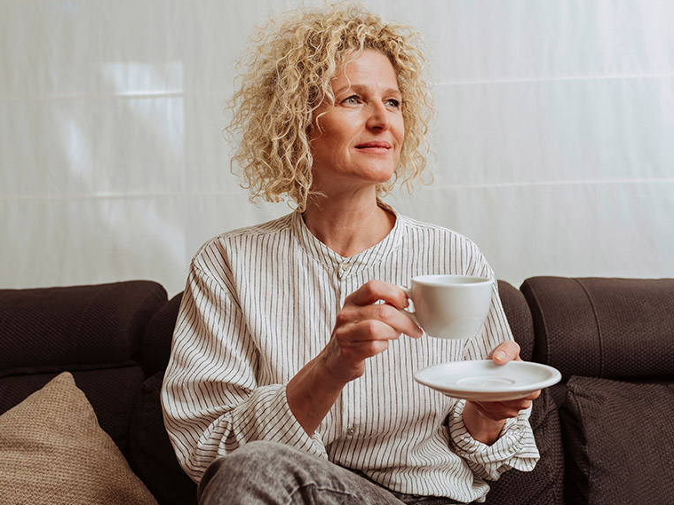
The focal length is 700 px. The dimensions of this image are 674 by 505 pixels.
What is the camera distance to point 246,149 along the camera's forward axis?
161 cm

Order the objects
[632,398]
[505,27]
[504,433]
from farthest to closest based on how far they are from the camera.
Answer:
[505,27] > [632,398] > [504,433]

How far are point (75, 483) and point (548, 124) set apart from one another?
165 cm

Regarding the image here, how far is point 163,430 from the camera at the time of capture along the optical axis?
1.62 m

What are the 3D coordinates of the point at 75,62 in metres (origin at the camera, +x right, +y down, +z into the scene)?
(-0.83, -0.60, 2.23)

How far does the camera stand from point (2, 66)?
7.37 feet

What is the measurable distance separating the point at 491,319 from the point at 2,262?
1.63 meters

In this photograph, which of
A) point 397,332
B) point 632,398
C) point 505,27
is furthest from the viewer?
point 505,27

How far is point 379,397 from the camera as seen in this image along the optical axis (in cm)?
135

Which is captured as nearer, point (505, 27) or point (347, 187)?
point (347, 187)

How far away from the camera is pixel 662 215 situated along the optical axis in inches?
85.8

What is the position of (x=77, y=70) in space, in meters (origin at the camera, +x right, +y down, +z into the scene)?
(-0.82, -0.58, 2.23)

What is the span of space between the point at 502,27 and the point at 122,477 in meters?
1.66

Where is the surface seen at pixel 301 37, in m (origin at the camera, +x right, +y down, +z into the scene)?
(-0.07, -0.45, 1.47)

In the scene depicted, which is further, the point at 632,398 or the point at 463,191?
the point at 463,191

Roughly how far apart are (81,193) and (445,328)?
1.63 meters

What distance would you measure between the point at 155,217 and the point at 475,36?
1151 millimetres

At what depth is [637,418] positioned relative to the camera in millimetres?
1612

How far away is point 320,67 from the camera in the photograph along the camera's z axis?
1429 mm

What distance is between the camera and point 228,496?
3.00 ft

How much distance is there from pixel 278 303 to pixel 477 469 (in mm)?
512

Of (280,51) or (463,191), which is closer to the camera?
(280,51)

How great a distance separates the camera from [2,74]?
7.37 feet
